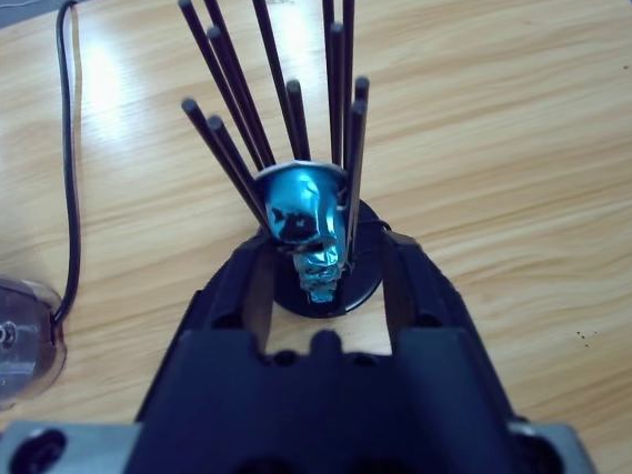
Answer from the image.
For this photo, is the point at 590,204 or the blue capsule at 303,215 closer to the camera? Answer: The blue capsule at 303,215
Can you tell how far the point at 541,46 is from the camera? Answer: Around 0.327 metres
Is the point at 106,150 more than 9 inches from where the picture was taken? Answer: Yes
